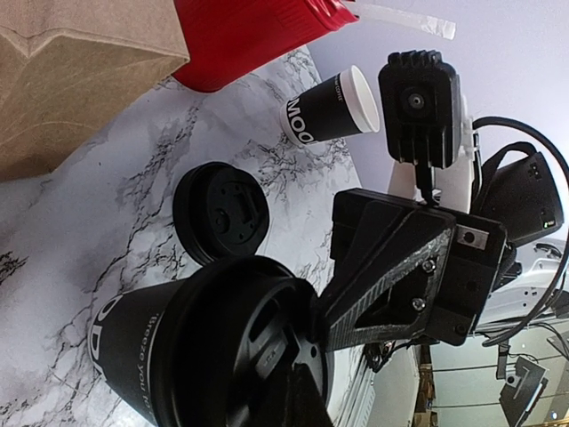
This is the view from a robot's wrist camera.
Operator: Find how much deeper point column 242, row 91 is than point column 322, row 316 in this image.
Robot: 8.3 inches.
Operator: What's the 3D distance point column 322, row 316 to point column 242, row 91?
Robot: 11.2 inches.
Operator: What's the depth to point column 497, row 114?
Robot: 19.2 inches.
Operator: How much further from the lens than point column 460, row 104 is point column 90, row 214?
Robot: 1.4 inches.
